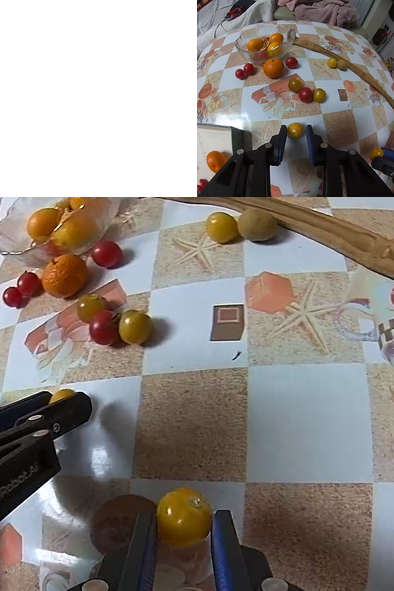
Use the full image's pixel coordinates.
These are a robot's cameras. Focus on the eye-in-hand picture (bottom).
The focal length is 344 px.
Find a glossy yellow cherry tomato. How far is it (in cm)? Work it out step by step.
Position in the image: (185, 517)
Edges: (180, 488), (188, 546)
Size in pixels = √((188 − 180)² + (546 − 488)²) = 59 px
True size ≈ 2.2 cm
Depth = focal length × true size ÷ size in pixels = 344 × 2.2 ÷ 59 = 12.8 cm
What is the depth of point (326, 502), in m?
0.157
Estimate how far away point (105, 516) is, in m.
0.197
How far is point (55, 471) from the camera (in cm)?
13.3
